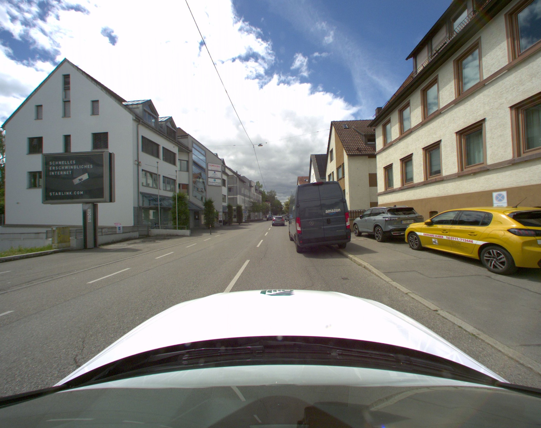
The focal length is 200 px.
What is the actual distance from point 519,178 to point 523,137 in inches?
49.5

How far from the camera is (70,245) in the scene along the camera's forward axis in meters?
11.0

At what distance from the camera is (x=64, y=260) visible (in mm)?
8234

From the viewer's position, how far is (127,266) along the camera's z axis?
7069 mm

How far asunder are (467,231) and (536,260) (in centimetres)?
127

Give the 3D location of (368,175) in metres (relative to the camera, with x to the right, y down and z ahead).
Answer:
(9.36, -3.63, 20.16)

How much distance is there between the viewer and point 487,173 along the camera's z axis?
6.90m

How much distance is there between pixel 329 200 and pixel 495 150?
5.49 meters

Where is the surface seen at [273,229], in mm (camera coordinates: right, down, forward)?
(-126, 1869, 22705)

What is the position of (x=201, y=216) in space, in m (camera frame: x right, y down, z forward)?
(-10.14, 0.51, 28.41)

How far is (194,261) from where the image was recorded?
24.1 feet

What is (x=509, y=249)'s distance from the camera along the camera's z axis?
13.9ft

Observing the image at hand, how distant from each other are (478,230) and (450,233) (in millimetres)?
754

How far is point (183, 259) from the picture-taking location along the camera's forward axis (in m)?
7.94

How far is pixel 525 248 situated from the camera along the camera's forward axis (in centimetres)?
406

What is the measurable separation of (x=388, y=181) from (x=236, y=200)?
1674 inches

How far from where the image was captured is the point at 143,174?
2199cm

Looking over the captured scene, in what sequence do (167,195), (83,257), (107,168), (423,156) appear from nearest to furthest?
(83,257), (423,156), (107,168), (167,195)

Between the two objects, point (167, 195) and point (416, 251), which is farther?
point (167, 195)

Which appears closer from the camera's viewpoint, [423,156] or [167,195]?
[423,156]

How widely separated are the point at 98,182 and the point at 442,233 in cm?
1572

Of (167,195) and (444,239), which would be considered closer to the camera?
(444,239)

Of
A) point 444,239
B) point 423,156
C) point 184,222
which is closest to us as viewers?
point 444,239
